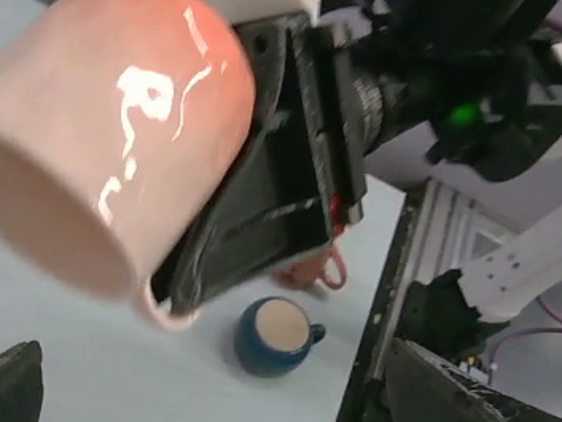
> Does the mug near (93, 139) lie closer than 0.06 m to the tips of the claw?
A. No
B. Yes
A.
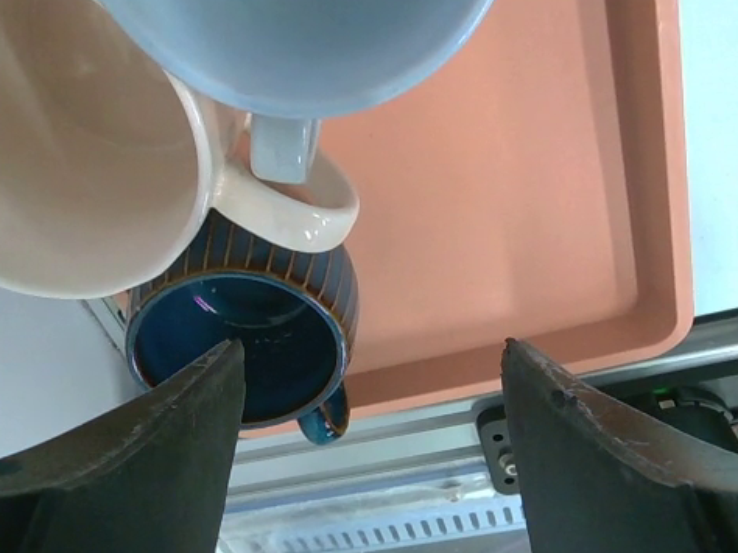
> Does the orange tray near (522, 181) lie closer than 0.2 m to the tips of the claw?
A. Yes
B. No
A.
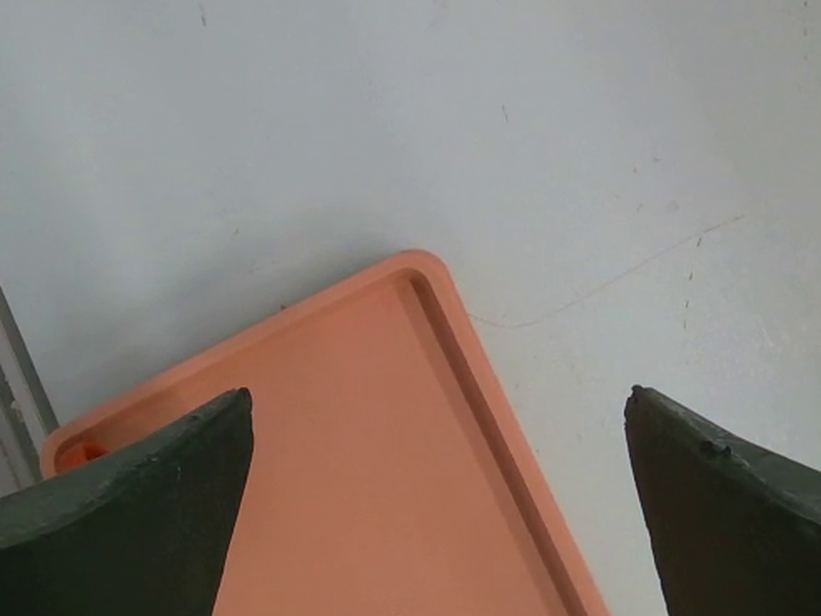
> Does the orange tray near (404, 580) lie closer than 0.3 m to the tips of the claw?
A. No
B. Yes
B.
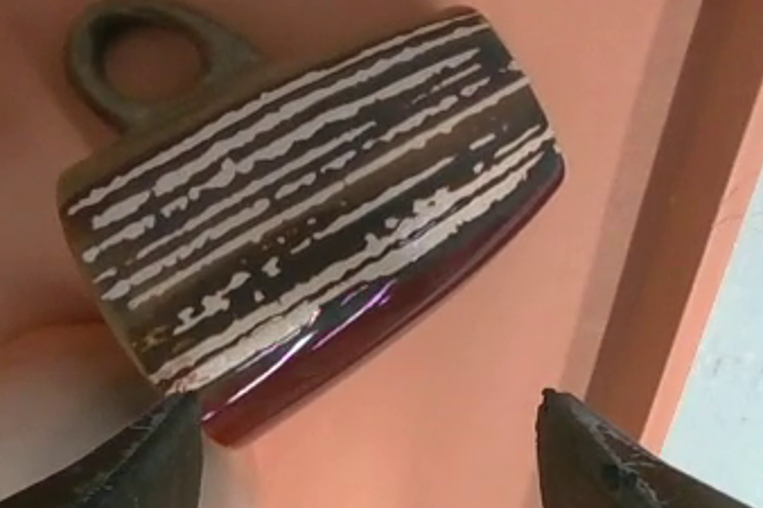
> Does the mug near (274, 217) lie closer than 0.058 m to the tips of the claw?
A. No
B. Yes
B.
